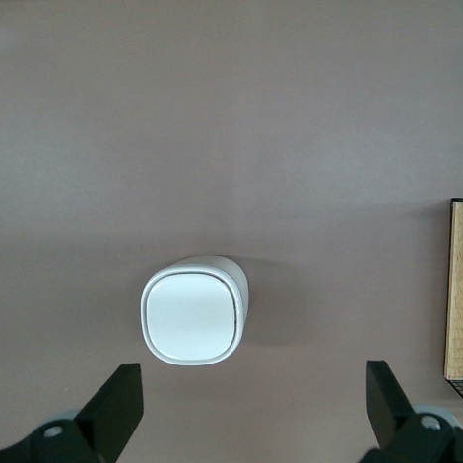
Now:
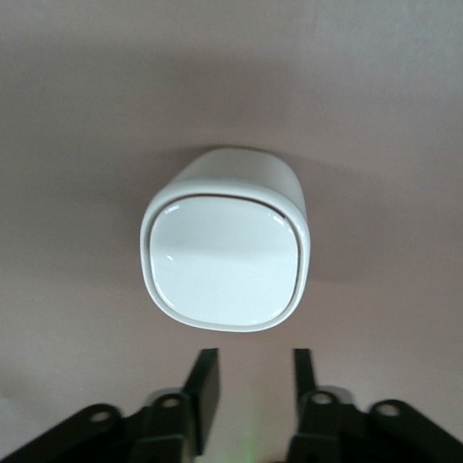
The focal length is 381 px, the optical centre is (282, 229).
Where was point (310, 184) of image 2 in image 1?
[253, 274]
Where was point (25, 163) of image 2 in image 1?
[68, 284]
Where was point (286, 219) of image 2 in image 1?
[224, 283]
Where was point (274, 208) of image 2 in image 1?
[217, 277]
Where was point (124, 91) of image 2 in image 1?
[133, 231]
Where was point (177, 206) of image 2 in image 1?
[161, 282]
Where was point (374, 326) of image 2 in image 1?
[321, 380]
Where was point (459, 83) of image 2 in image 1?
[330, 200]
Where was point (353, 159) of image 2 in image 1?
[277, 254]
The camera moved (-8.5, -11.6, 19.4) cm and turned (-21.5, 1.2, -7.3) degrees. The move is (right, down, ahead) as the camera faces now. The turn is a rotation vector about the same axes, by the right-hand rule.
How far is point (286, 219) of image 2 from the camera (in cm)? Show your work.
Match in image 1: (224, 283)
Lens distortion: small
Corrected for the turn = (224, 283) rotated by (21.5, -1.2, 7.3) degrees = (217, 130)
Shift in y = 130 − 219 = -89 px
Pixels from centre = 130 − 229 = -99 px
Depth = (focal length × move down − pixels from centre × move ahead) ÷ shift = (381 × (-11.6) − (-99) × 19.4) ÷ (-89) = (-4419.6 − (-1920.6)) ÷ (-89) = -2499 ÷ (-89) = 28.1 cm
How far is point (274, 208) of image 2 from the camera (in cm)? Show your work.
Match in image 1: (217, 277)
Lens distortion: small
Corrected for the turn = (217, 277) rotated by (21.5, -1.2, 7.3) degrees = (210, 122)
Shift in y = 122 − 208 = -86 px
Pixels from centre = 122 − 229 = -107 px
Depth = (focal length × move down − pixels from centre × move ahead) ÷ shift = (381 × (-11.6) − (-107) × 19.4) ÷ (-86) = (-4419.6 − (-2075.8)) ÷ (-86) = -2343.8 ÷ (-86) = 27.3 cm
